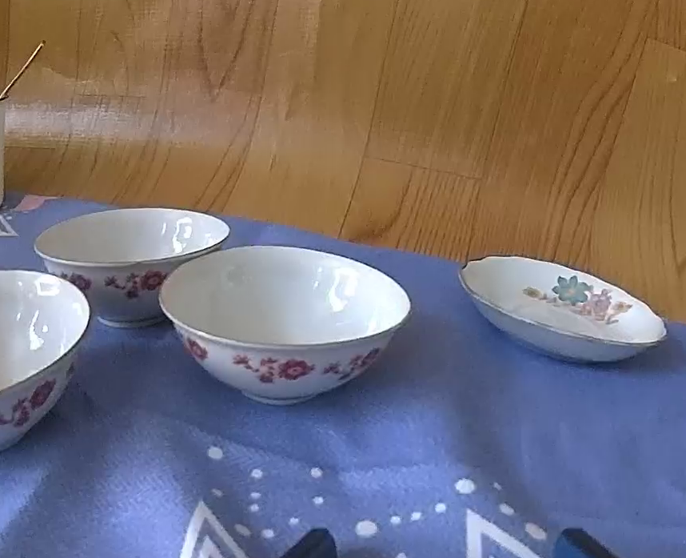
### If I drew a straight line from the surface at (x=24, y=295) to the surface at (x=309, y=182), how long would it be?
Roughly 261 mm.

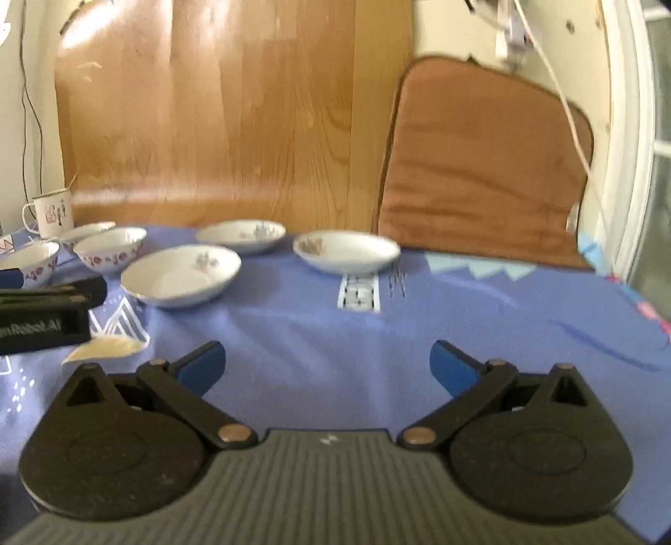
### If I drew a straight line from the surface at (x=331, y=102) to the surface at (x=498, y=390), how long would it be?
Roughly 447 mm.

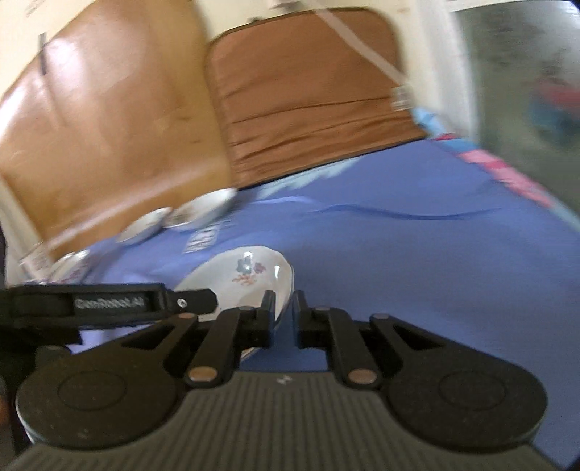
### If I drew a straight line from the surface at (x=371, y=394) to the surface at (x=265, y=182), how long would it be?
Roughly 413 mm.

